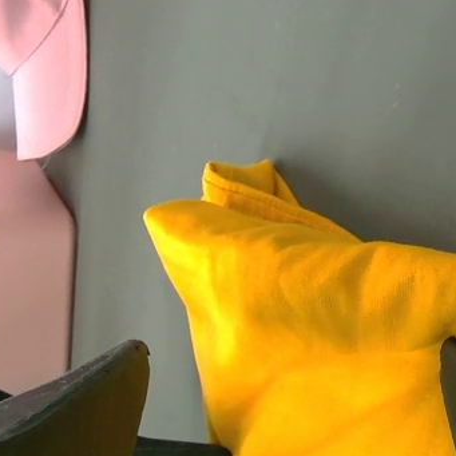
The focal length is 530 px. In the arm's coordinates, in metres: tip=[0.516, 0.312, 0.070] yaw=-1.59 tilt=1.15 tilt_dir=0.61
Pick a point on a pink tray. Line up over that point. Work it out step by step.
Pink tray: pixel (27, 229)
Where the gripper would land: (344, 344)
Offset right in the image ≈ -0.414 m
Offset up in the image ≈ 0.050 m
Image right, in the arm's axes = (cos(yaw), sin(yaw)) = (cos(-1.59), sin(-1.59)) = (-0.019, -1.000)
Image up, in the arm's axes = (-sin(yaw), cos(yaw)) = (1.000, -0.019)
Move = offset right × image right + offset up × image up = -0.414 × (-0.019, -1.000) + 0.050 × (1.000, -0.019) = (0.058, 0.413) m
New position = tip + move = (0.516, 0.312) + (0.058, 0.413) = (0.574, 0.725) m
Distance to move = √(0.058² + 0.413²) = 0.417 m
Lined up to begin with (within 0.02 m)? 0.417 ≥ 0.02, so no
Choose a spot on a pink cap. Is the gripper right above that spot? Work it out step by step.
Pink cap: pixel (15, 4)
Where the gripper would land: (344, 344)
Offset right in the image ≈ -0.343 m
Offset up in the image ≈ 0.219 m
Image right, in the arm's axes = (cos(yaw), sin(yaw)) = (cos(-1.59), sin(-1.59)) = (-0.019, -1.000)
Image up, in the arm's axes = (-sin(yaw), cos(yaw)) = (1.000, -0.019)
Move = offset right × image right + offset up × image up = -0.343 × (-0.019, -1.000) + 0.219 × (1.000, -0.019) = (0.226, 0.339) m
New position = tip + move = (0.516, 0.312) + (0.226, 0.339) = (0.742, 0.651) m
Distance to move = √(0.226² + 0.339²) = 0.407 m
Lined up (within 0.02 m)? 0.407 ≥ 0.02, so no
